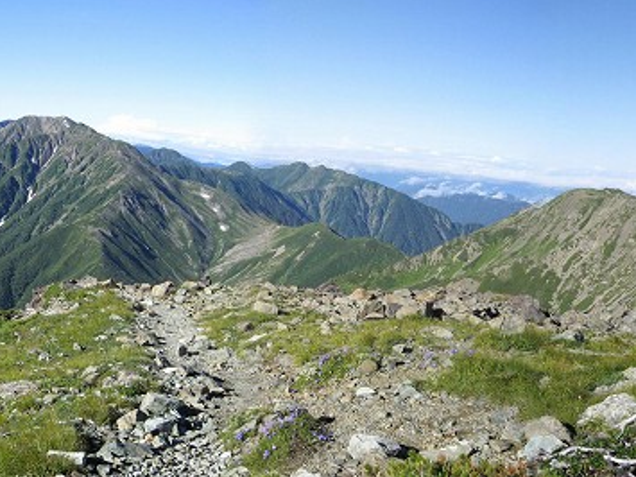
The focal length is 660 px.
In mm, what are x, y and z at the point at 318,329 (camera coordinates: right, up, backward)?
(-53, -4539, -32940)

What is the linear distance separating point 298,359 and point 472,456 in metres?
12.5

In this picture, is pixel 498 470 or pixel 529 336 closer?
pixel 498 470

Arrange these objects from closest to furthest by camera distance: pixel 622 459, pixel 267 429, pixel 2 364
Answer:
pixel 622 459 < pixel 267 429 < pixel 2 364

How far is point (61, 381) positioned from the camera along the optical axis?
82.1 ft

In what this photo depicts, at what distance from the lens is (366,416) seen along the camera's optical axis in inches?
730

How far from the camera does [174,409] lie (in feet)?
65.5

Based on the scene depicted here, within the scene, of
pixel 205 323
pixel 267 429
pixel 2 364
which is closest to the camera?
pixel 267 429

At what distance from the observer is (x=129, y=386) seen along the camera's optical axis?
75.0 feet

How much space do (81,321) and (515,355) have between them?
28461 millimetres

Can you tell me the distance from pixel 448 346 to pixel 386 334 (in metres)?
2.92

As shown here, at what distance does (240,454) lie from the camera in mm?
16560

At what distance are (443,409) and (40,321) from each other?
3267cm

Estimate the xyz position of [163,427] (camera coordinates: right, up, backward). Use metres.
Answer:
(-4.41, -5.39, -18.47)

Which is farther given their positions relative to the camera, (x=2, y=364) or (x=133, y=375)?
(x=2, y=364)

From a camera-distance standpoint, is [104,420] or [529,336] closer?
[104,420]

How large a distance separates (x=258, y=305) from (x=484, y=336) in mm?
19274

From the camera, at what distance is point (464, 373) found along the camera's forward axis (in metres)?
20.9

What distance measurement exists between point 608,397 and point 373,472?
24.4 ft

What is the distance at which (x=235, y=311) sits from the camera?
43.0 meters

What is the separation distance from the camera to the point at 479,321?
32.6 meters

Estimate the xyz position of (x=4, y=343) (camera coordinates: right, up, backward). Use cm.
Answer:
(-1846, -618, -3752)

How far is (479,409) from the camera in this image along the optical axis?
61.6ft
